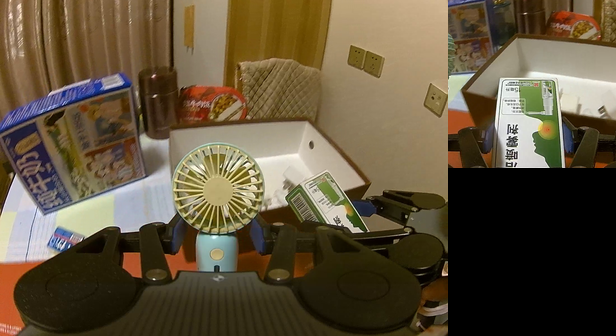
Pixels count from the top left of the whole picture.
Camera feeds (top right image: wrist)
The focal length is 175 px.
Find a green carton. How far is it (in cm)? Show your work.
Location: (529, 127)
Opposite edges: (494, 124), (562, 125)
Size in pixels = √((562 - 494)² + (125 - 124)²) = 68 px
Real size ≈ 4.8 cm
Depth = focal length · real size / size in pixels = 175 · 4.8 / 68 = 12.4 cm
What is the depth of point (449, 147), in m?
0.084
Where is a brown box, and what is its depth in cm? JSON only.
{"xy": [575, 48], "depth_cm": 41.6}
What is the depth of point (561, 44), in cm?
42.2
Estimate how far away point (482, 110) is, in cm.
27.7
